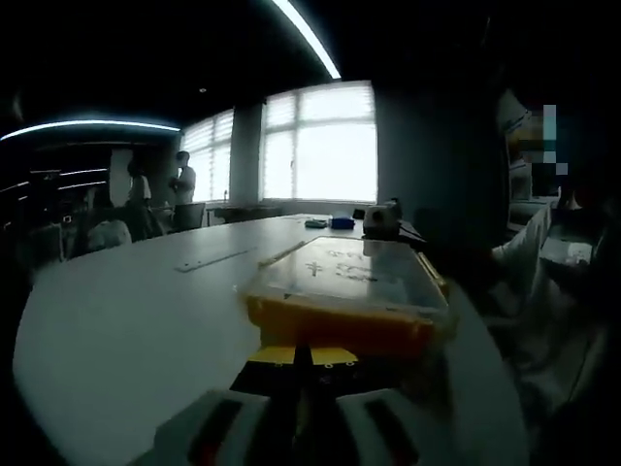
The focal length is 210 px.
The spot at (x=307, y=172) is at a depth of 2790 mm.
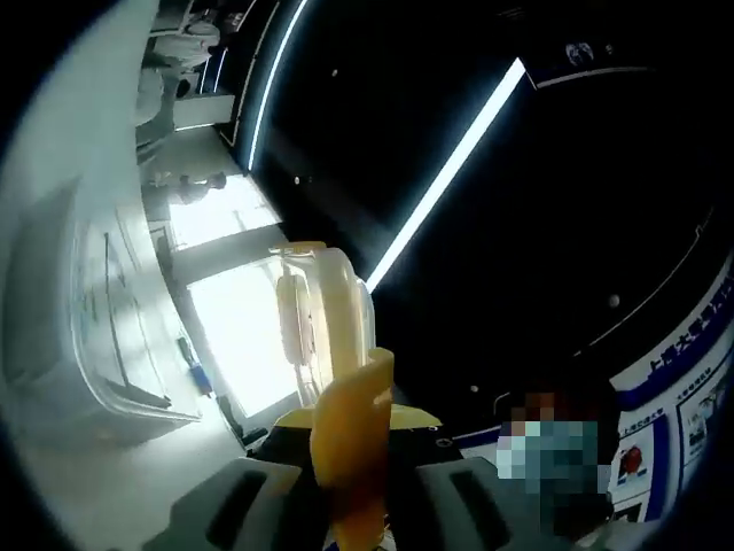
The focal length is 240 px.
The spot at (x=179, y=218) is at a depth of 3020 mm.
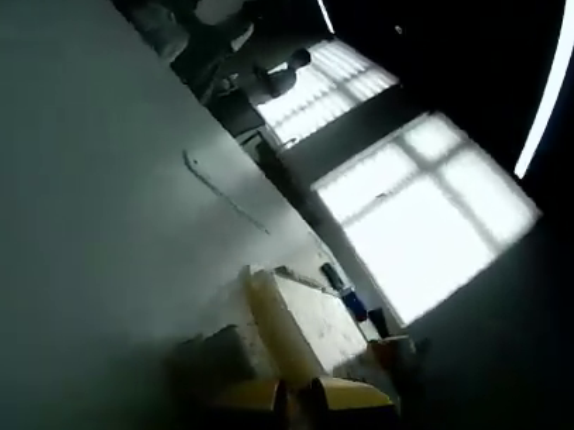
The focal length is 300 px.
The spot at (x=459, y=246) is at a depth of 2389 mm.
